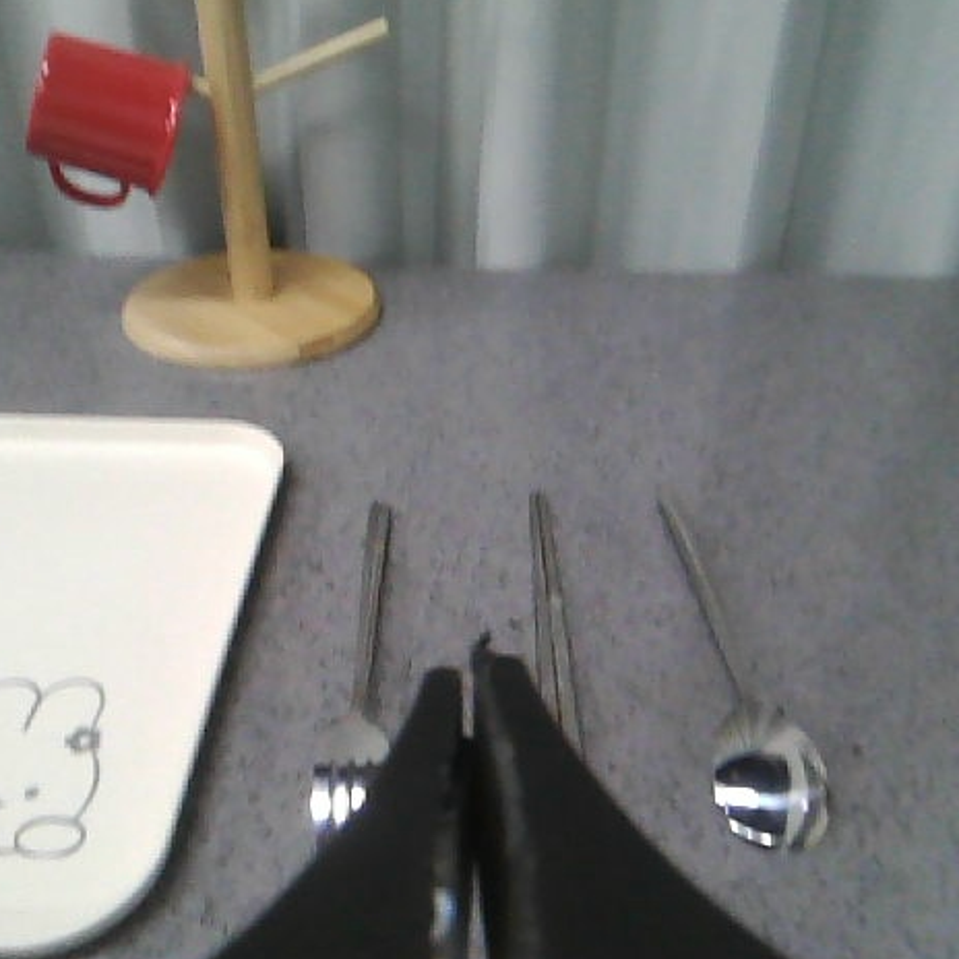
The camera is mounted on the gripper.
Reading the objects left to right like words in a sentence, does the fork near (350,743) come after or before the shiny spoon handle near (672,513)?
before
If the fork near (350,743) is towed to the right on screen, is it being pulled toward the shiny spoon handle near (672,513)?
yes
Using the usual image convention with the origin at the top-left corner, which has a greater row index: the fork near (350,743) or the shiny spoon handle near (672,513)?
the fork
